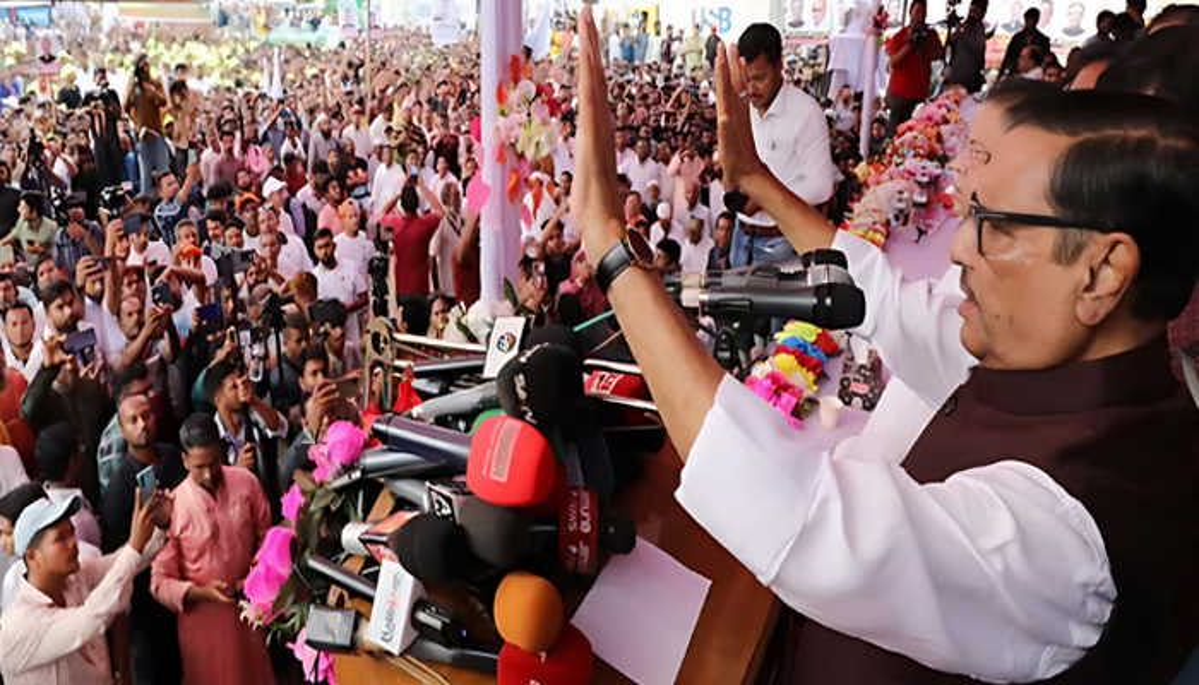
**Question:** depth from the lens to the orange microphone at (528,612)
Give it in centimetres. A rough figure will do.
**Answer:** about 119 cm

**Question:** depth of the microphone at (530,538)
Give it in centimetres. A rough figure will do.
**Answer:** about 125 cm

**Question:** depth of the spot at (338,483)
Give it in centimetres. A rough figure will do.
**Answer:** about 149 cm

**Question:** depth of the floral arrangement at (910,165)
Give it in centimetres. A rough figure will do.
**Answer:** about 363 cm

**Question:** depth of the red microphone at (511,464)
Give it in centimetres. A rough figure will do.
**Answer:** about 122 cm

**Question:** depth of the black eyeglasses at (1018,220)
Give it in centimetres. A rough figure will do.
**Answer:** about 102 cm

